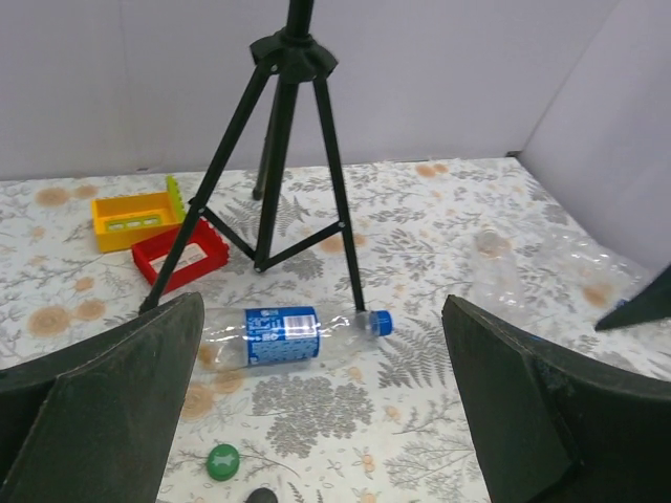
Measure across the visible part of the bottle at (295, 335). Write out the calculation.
True size ≈ 5.6 cm
Edge pixels: (294, 307), (296, 360)
Size in the image = √((296 − 294)² + (360 − 307)²) = 53 px
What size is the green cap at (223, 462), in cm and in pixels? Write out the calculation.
True size ≈ 2.9 cm
Edge pixels: (207, 462), (239, 462)
Size in the image = 239 − 207 = 32 px
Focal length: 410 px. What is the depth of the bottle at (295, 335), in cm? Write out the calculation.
Distance = focal length × true size / size in the image = 410 × 5.6 / 53 = 43.3 cm
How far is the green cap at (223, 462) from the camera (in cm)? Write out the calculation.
Distance = focal length × true size / size in the image = 410 × 2.9 / 32 = 37.2 cm
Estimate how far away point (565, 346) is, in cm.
56.6
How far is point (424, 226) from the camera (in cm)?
67.1
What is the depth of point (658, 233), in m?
0.687
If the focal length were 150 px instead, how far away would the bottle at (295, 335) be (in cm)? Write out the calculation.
Distance = focal length × true size / size in the image = 150 × 5.6 / 53 = 15.8 cm
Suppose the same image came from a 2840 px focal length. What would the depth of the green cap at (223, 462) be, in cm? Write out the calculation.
Distance = focal length × true size / size in the image = 2840 × 2.9 / 32 = 257.4 cm
